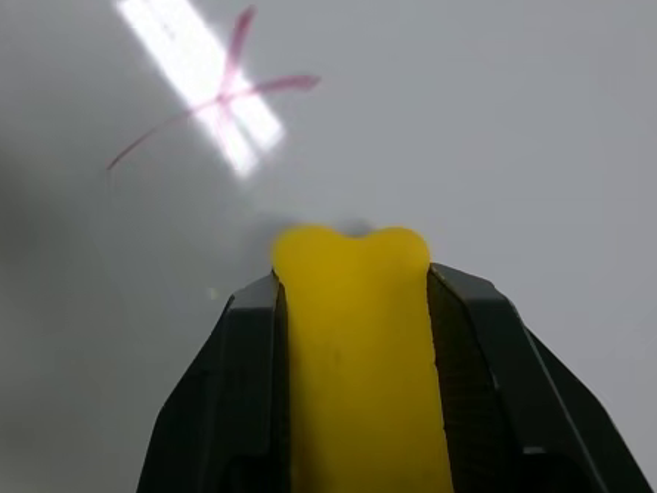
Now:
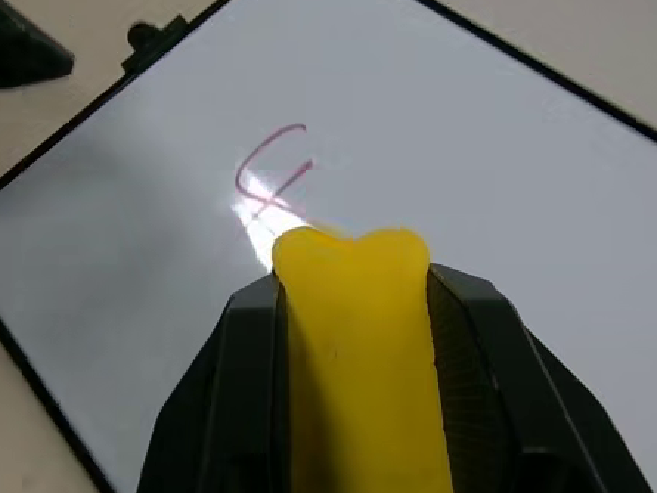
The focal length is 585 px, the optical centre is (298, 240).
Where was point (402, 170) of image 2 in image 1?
out of view
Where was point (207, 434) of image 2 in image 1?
on the gripper
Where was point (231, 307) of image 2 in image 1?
on the gripper
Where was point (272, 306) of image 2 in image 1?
on the gripper
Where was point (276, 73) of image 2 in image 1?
out of view
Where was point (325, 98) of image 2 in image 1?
out of view
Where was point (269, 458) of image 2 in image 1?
on the gripper
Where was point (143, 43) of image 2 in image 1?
out of view
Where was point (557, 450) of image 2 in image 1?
on the gripper
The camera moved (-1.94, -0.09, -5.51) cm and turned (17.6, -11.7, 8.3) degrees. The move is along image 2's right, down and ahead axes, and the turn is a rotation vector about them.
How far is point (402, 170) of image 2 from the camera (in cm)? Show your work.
In image 1: out of view, so can't triangulate
Depth ≈ 20.0 cm
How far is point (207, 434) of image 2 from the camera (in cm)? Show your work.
In image 1: it moves with the camera, so can't triangulate
Depth ≈ 6.3 cm
